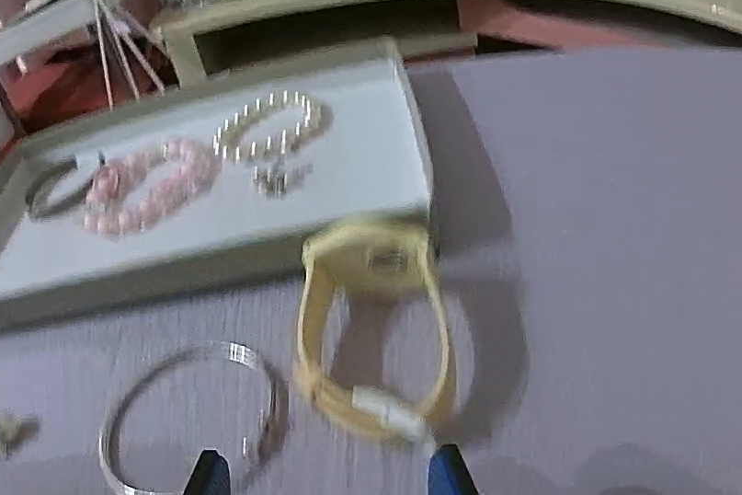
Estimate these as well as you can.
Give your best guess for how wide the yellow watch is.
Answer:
Approx. 5.6 centimetres.
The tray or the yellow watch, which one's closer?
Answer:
The yellow watch.
